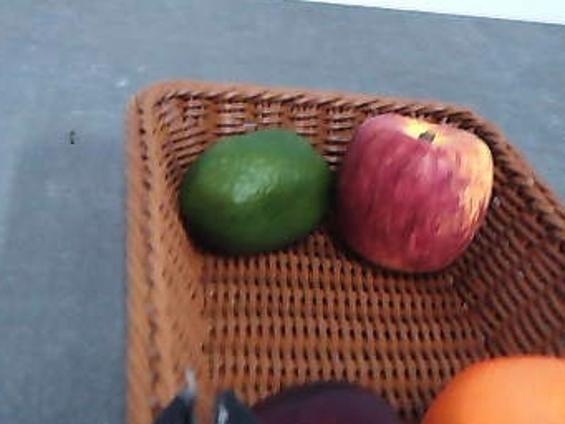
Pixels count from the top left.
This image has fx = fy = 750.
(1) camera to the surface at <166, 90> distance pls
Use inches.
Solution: 15.2 inches
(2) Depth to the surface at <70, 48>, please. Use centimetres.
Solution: 56.2 centimetres
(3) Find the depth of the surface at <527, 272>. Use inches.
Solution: 13.7 inches
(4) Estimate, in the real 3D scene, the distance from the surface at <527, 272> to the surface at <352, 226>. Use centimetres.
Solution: 8.0 centimetres
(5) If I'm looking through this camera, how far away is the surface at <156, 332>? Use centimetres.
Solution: 24.1 centimetres
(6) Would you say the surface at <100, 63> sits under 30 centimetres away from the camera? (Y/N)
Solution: N
